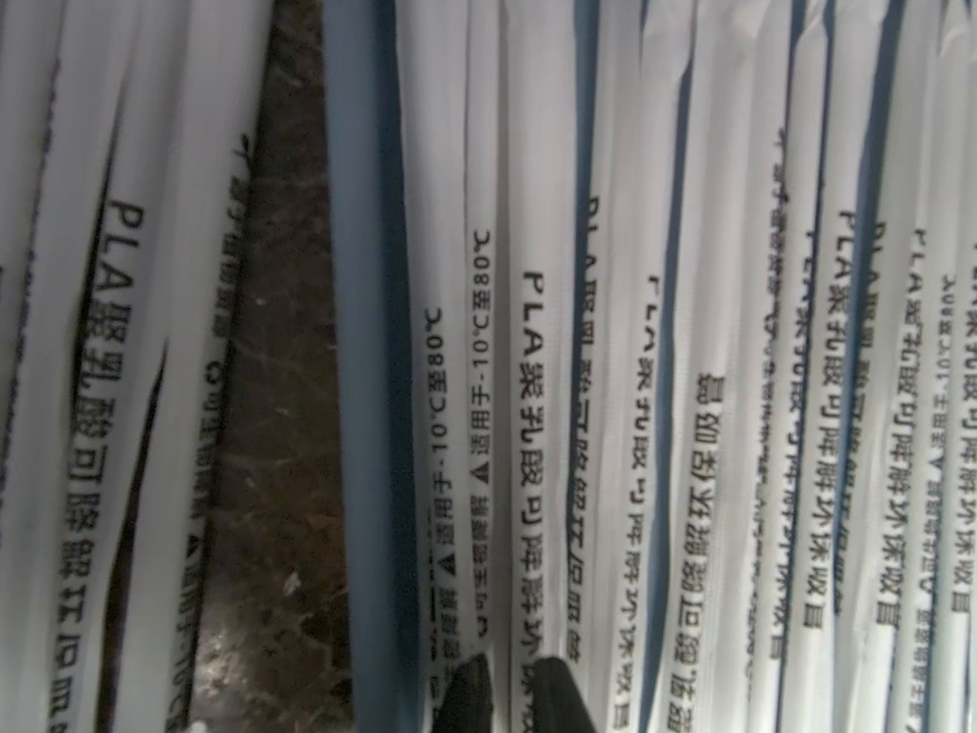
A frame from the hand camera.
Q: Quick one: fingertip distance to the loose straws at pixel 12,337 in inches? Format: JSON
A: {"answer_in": 3.9}
